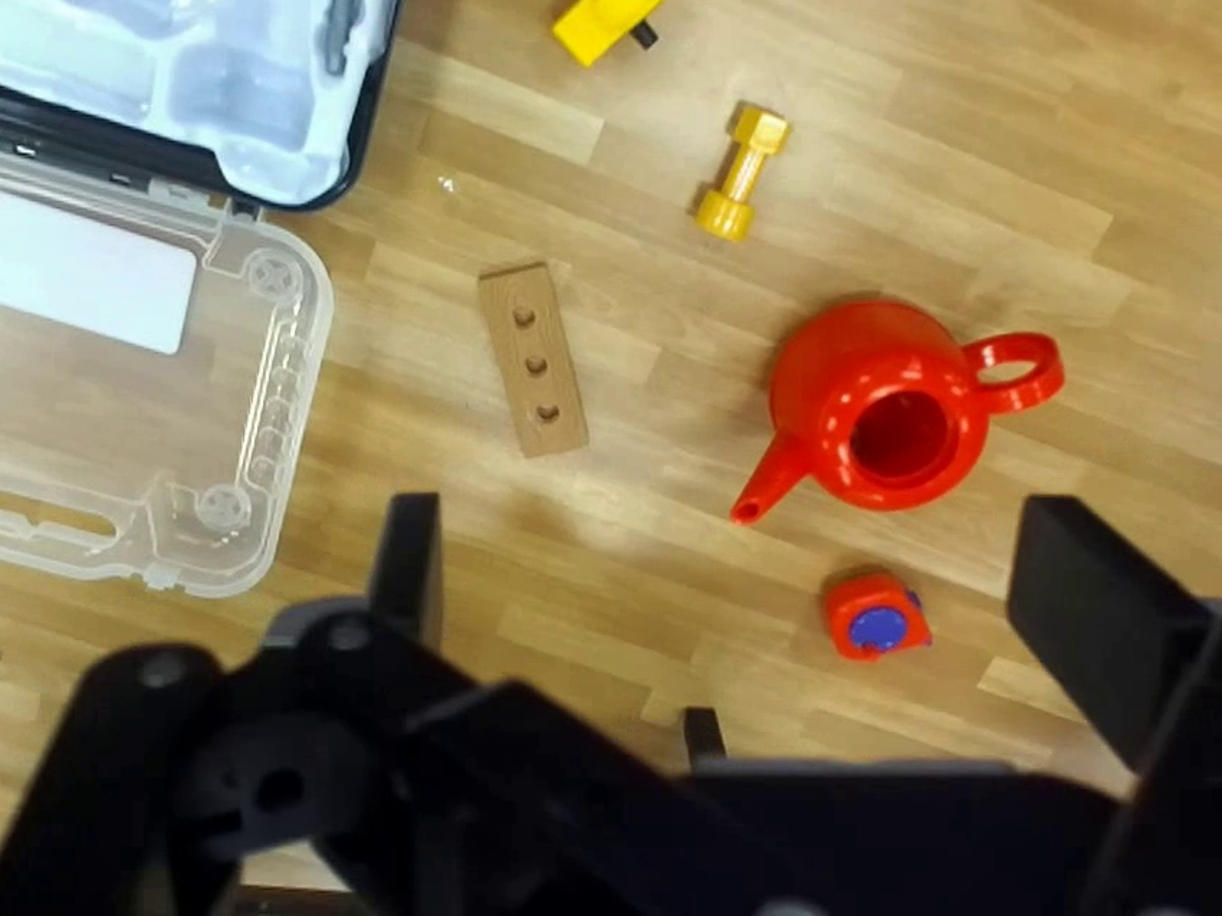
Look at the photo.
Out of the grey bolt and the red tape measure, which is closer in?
grey bolt
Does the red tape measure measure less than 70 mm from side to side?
Yes
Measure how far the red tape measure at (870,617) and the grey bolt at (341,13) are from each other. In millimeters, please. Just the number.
449
